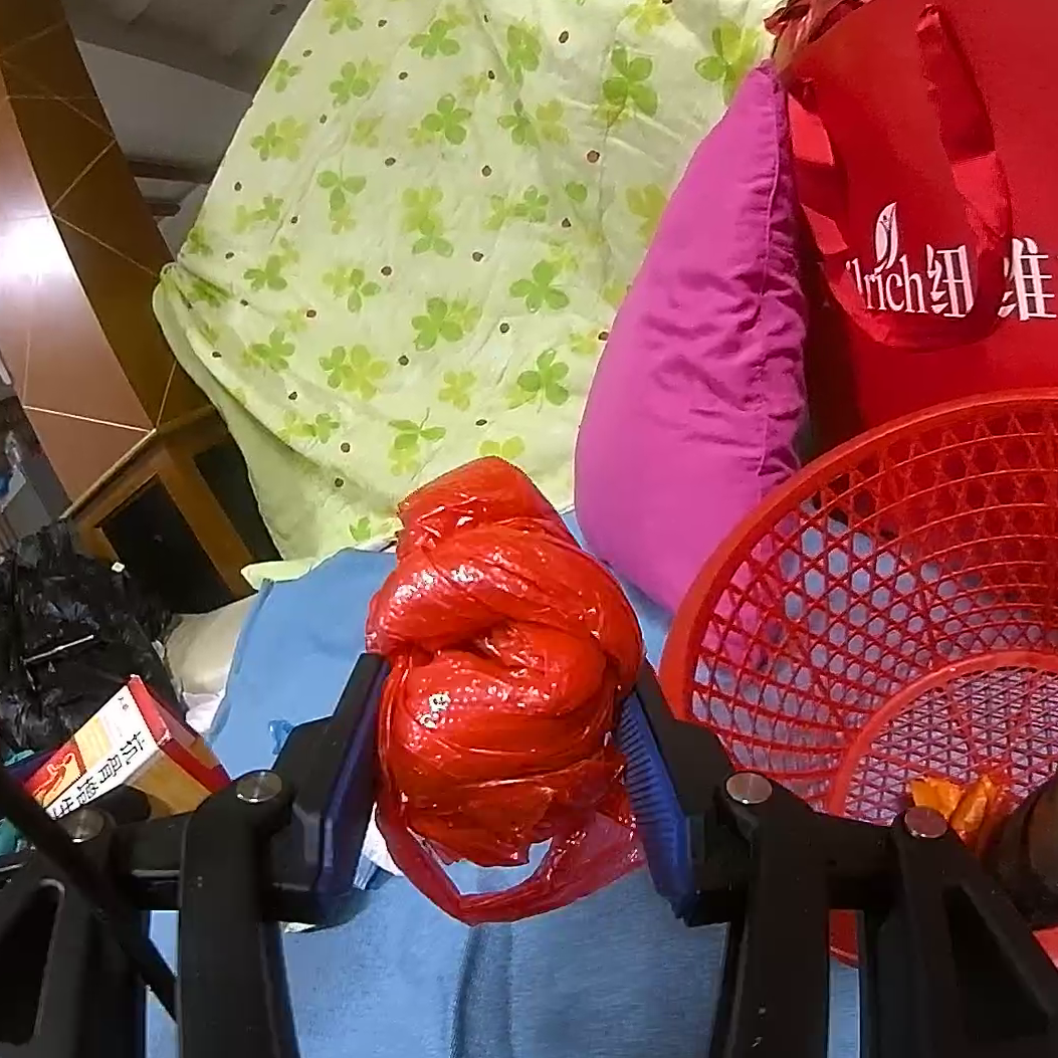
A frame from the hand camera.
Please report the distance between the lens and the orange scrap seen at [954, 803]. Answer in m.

About 0.184 m.

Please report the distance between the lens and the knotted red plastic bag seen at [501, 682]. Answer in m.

About 0.089 m.

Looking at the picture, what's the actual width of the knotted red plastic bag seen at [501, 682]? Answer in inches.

About 1.7 in.

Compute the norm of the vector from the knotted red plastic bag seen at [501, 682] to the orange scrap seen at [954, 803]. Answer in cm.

About 23.7 cm.

